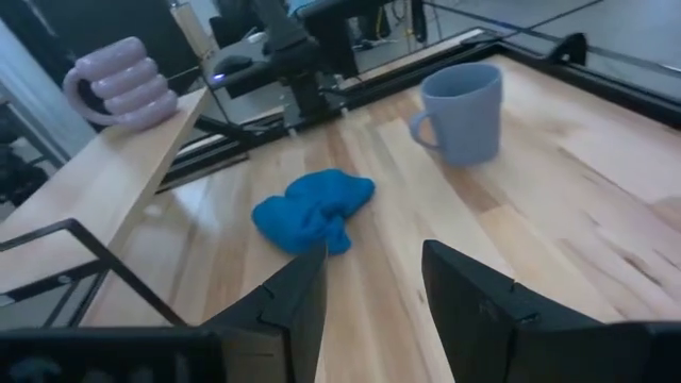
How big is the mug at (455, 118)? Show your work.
Real size ≈ 12.3 cm
Edges: (455, 65), (455, 165)
Apparent size = 165 - 65 = 100 px
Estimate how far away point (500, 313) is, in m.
0.062
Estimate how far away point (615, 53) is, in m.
2.201
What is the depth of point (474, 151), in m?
0.407
